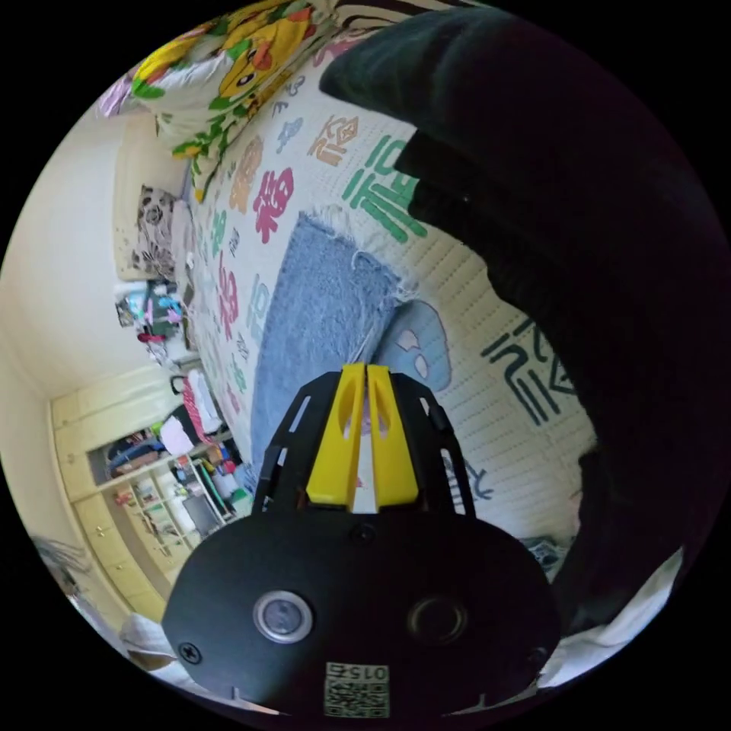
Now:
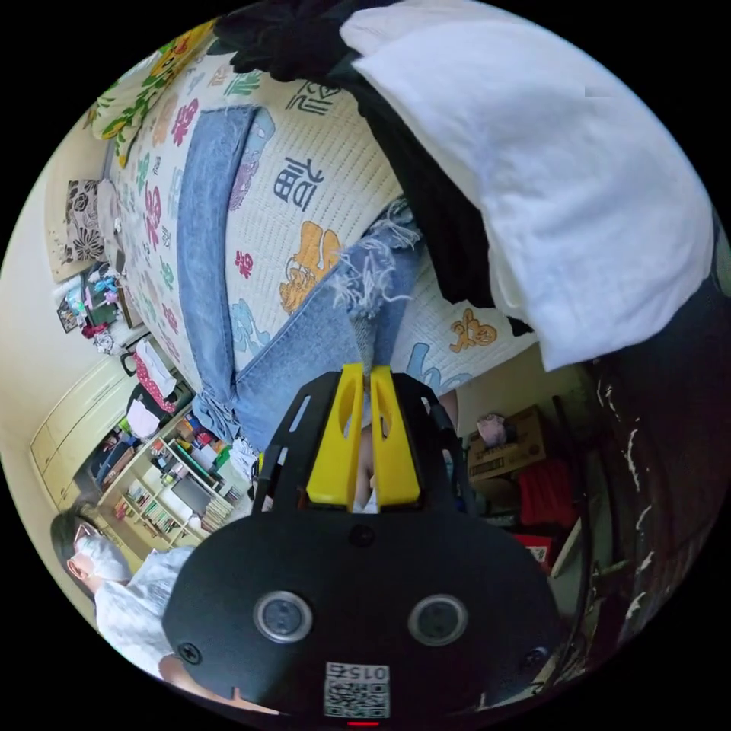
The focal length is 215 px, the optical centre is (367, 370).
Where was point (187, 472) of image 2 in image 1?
[203, 494]
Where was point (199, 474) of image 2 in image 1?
[215, 499]
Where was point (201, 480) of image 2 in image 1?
[214, 505]
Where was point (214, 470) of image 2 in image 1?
[230, 500]
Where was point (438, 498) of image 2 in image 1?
on the gripper
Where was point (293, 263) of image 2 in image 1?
hidden
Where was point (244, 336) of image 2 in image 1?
hidden
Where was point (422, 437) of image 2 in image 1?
on the gripper
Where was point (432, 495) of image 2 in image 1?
on the gripper
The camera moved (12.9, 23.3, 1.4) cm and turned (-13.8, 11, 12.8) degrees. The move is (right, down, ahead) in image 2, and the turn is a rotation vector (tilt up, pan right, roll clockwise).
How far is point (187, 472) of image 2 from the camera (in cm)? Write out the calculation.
Same point in image 1: (203, 494)
Lens distortion: too large to triangulate
Depth by eye ≈ 162.4 cm
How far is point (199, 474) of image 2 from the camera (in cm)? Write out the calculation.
Same point in image 1: (215, 499)
Lens distortion: too large to triangulate
Depth by eye ≈ 163.0 cm
